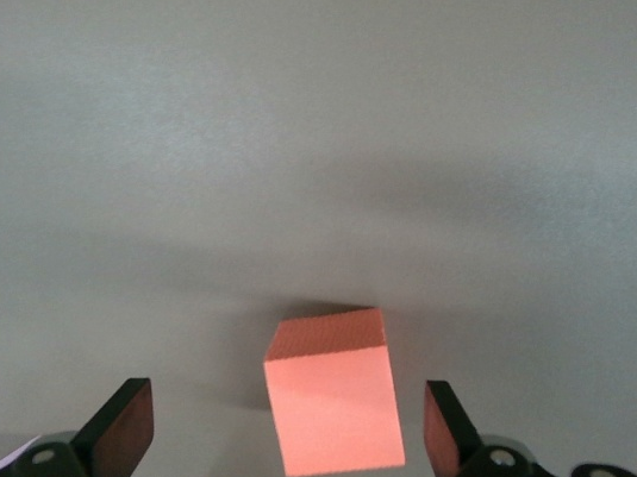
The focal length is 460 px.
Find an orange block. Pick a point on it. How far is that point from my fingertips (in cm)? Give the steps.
Where the fingertips would meet: pixel (287, 406), depth ≈ 16.4 cm
Orange block: pixel (331, 394), depth ≈ 21.9 cm
Ahead = object depth - fingertip depth = 21.9 - 16.4 = 5.5 cm
Right of the fingertips ≈ 1.7 cm
Down from the fingertips ≈ 1.5 cm
Straight-line distance = sqrt(ahead^2 + right^2 + down^2) = sqrt(5.5^2 + 1.7^2 + 1.5^2) = 5.9 cm
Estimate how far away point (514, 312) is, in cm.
27.0
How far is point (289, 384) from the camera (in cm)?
21.9
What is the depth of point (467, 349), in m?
0.275
